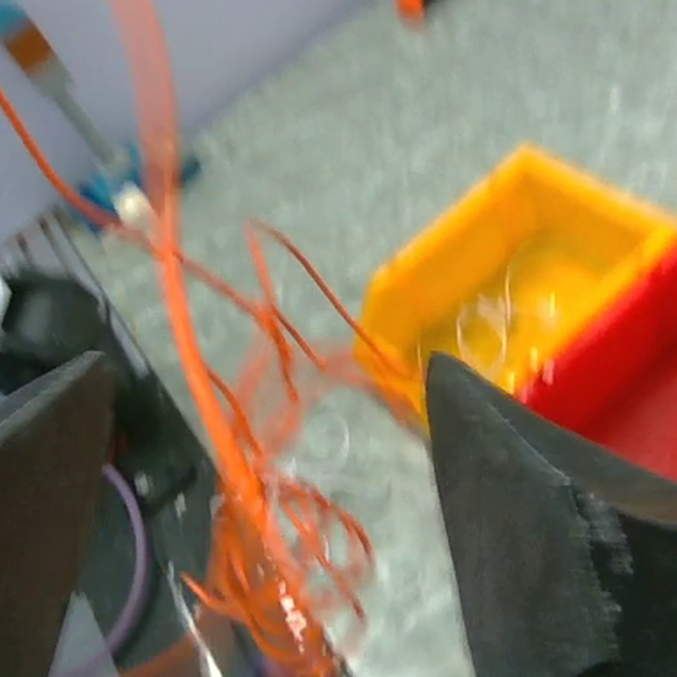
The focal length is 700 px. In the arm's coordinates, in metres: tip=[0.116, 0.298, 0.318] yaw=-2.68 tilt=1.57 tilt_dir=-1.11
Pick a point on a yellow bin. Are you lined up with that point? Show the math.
Yellow bin: at (493, 287)
Spot straight below the gripper: (507, 661)
Error right in the image ~ 0.035 m (measured in the arm's xy plane; from this camera angle, the point appears left of the landing spot)
Error up in the image ~ 0.237 m
Image right, in the arm's axes = (cos(yaw), sin(yaw)) = (cos(-2.68), sin(-2.68)) = (-0.895, -0.445)
Image up, in the arm's axes = (-sin(yaw), cos(yaw)) = (0.445, -0.895)
Move = error right * image right + error up * image up = 0.035 * (-0.895, -0.445) + 0.237 * (0.445, -0.895) = (0.074, -0.228) m
Goal = tip + move = (0.116, 0.298) + (0.074, -0.228) = (0.190, 0.070) m
Distance to move = sqrt(0.074**2 + (-0.228)**2) = 0.240 m
Lined up (within 0.02 m)? 0.240 >= 0.02, so no
